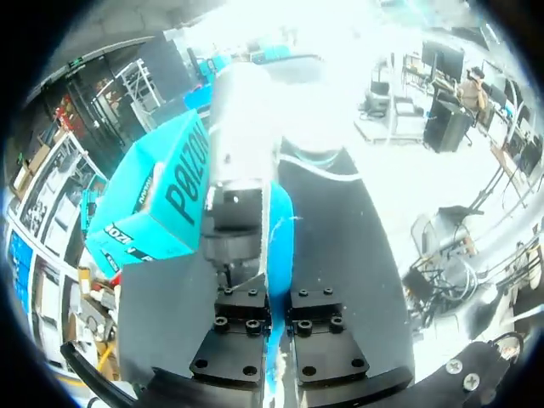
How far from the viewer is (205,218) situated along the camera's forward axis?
1.309 ft

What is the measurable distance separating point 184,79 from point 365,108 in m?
1.962

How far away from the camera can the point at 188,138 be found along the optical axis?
0.390m

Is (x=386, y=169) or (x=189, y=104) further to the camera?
(x=386, y=169)

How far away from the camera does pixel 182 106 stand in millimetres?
1015

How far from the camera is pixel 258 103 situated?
208 millimetres

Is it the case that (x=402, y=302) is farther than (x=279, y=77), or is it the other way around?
(x=279, y=77)

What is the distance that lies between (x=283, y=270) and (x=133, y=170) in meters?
0.638

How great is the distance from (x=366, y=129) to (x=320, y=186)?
1.586 meters

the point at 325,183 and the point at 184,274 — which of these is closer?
the point at 184,274

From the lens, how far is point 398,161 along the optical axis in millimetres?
1328

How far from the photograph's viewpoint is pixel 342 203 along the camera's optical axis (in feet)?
1.151

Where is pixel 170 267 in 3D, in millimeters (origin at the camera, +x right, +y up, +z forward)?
(-243, -130, 341)

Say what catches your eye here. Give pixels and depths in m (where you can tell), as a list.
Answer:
- insole (280, 229)
- shoebox (161, 204): 0.263 m

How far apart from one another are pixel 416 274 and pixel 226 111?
3.553 feet

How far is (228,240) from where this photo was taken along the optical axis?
6.98 inches

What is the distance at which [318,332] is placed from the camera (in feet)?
0.217

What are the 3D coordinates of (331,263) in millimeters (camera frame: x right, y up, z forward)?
(93, -92, 289)
